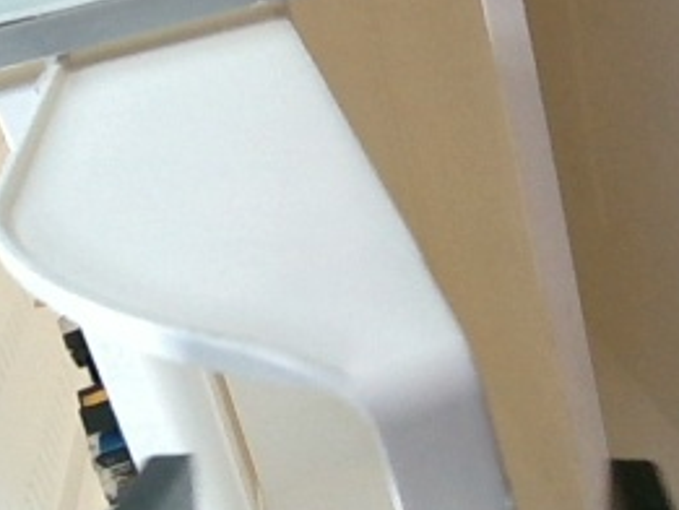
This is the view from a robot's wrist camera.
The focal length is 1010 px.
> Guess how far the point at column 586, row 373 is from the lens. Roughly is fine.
~33 centimeters
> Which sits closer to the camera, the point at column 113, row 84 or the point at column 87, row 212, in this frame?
the point at column 87, row 212
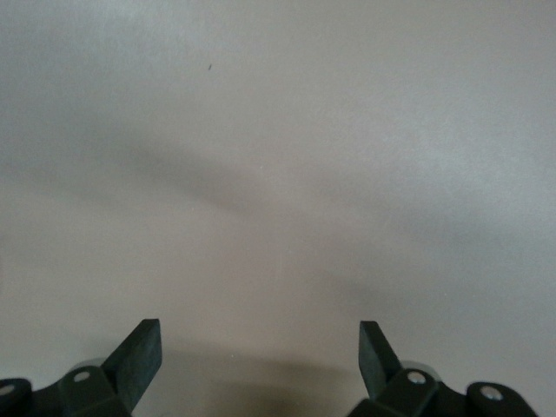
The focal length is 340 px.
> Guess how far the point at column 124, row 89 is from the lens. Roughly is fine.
~28 centimeters
